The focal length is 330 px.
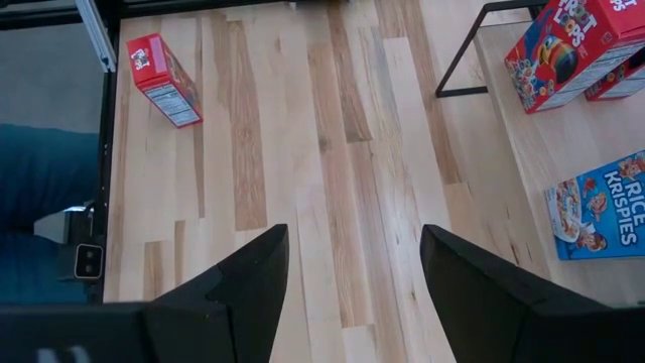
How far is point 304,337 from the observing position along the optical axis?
0.429m

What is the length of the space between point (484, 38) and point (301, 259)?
364mm

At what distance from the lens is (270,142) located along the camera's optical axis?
0.509 m

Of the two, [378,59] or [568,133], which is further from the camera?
[378,59]

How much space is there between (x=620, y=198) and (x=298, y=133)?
1.274 feet

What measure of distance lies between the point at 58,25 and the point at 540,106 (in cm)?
75.9

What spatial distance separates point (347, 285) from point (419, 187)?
179mm

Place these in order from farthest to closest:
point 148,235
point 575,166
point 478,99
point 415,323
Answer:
point 478,99, point 148,235, point 415,323, point 575,166

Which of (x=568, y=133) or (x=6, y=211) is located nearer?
(x=568, y=133)

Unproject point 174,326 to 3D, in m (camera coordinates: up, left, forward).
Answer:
(-0.018, 0.019, 0.041)

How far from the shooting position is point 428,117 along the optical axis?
520 mm

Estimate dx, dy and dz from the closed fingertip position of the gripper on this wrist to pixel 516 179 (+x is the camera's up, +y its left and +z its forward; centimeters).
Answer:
(2.2, -19.2, 23.5)

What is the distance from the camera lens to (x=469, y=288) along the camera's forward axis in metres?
0.076

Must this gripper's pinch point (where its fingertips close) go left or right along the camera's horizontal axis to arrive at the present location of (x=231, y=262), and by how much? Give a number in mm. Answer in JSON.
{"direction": "left", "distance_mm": 33}

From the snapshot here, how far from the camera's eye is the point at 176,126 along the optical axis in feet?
1.664

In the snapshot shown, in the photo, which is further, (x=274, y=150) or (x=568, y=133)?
(x=274, y=150)

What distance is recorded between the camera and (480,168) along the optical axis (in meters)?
0.495

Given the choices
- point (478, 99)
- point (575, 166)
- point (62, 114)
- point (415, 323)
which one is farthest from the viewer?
point (62, 114)

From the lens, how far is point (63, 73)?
1.393 m

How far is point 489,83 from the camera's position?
375 mm

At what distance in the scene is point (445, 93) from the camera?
0.529 meters

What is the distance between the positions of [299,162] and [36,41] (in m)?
1.681

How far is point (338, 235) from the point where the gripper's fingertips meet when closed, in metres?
0.363

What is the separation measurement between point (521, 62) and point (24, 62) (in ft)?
6.244

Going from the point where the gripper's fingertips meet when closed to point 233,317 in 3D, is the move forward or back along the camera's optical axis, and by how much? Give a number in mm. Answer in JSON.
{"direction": "back", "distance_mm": 50}

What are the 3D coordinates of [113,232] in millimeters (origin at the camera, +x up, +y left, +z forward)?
(-71, 308, 469)

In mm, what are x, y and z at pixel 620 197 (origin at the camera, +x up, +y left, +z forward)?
(-10, -223, 245)
